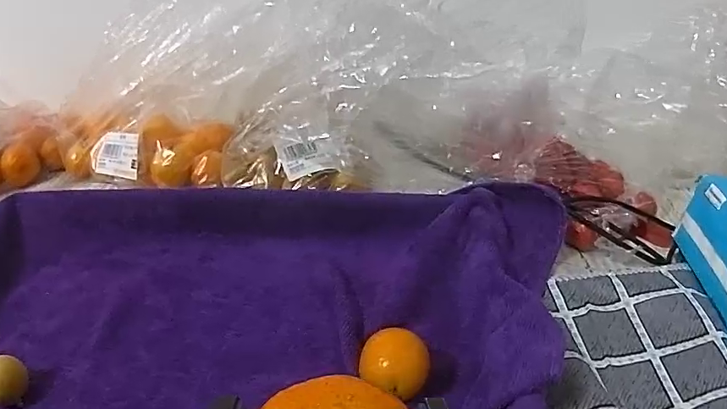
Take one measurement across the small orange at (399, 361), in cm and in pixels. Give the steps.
Real size ≈ 2.9 cm
Edge pixels: (365, 344), (426, 375)
Size in pixels = √((426 − 365)² + (375 − 344)²) = 68 px
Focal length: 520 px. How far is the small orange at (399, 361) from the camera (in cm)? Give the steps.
Distance = focal length × real size ÷ size in pixels = 520 × 2.9 ÷ 68 = 22.2 cm
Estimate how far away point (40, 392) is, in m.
0.229
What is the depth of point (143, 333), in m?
0.265
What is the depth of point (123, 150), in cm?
39.6
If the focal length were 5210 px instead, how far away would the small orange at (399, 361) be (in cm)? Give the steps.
Distance = focal length × real size ÷ size in pixels = 5210 × 2.9 ÷ 68 = 222.2 cm
